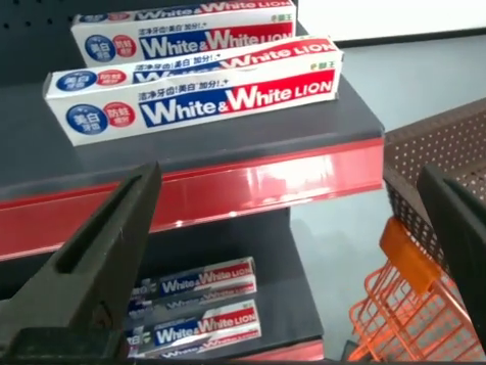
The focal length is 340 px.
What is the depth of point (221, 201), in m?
0.256
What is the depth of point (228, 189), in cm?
25.4
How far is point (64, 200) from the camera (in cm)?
23.3
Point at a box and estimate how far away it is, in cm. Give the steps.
Location: (178, 31)
Opposite edges: (77, 41), (295, 19)
Apparent span = sqrt((295 - 77)^2 + (41 - 19)^2) = 219 px
Actual span ≈ 21.2 cm
Distance from the camera = focal length * actual span / apparent span = 340 * 21.2 / 219 = 32.9 cm
